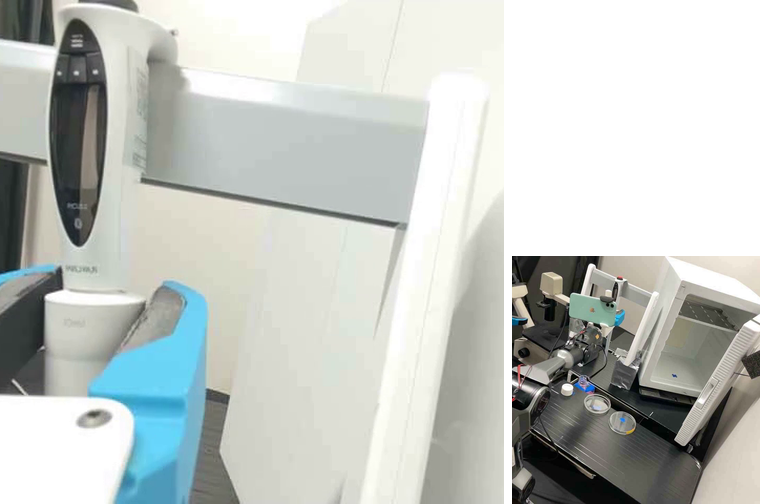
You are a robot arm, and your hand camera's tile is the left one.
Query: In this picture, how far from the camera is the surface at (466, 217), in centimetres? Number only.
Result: 17.4
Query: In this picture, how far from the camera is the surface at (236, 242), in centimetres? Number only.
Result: 101.7
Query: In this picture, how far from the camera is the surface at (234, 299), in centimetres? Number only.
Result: 103.0
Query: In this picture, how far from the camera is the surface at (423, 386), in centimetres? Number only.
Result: 17.0
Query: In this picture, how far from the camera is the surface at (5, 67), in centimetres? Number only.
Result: 20.4
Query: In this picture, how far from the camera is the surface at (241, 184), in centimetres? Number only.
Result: 19.0
